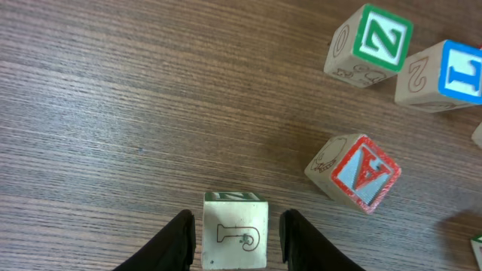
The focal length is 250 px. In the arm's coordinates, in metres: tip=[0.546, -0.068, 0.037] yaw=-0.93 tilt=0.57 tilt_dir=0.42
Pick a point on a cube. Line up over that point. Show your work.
Cube: pixel (235, 217)
Where the gripper would land: (234, 213)
Offset right in the picture ≈ 0.000 m
Offset up in the picture ≈ -0.002 m
Picture right, in the arm's axes = (cos(yaw), sin(yaw)) = (cos(-0.93), sin(-0.93)) = (0.598, -0.802)
Picture up, in the arm's axes = (-sin(yaw), cos(yaw)) = (0.802, 0.598)
Move = offset right × picture right + offset up × picture up = 0.000 × (0.598, -0.802) + (-0.002) × (0.802, 0.598) = (-0.002, -0.001) m
Target = tip + move = (0.546, -0.068) + (-0.002, -0.001) = (0.544, -0.069) m
Distance to move = √((-0.002)² + (-0.001)²) = 0.002 m
Lined up before the move (within 0.02 m)? 0.002 < 0.02, so yes
